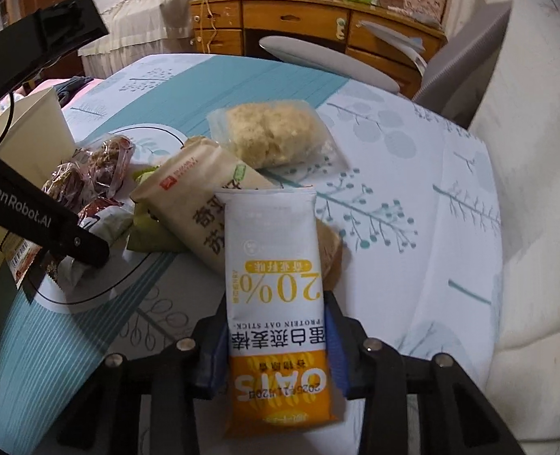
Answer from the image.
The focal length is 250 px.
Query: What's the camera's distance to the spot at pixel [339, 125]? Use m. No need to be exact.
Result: Approx. 0.22 m.
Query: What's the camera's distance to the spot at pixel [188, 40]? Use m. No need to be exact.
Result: Approx. 1.04 m.
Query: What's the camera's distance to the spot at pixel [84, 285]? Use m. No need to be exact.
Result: Approx. 0.13 m.
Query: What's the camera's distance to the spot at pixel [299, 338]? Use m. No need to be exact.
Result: Approx. 0.09 m.
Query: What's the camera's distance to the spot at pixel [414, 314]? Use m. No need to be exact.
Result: Approx. 0.12 m.
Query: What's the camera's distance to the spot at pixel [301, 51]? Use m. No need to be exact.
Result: Approx. 0.30 m.
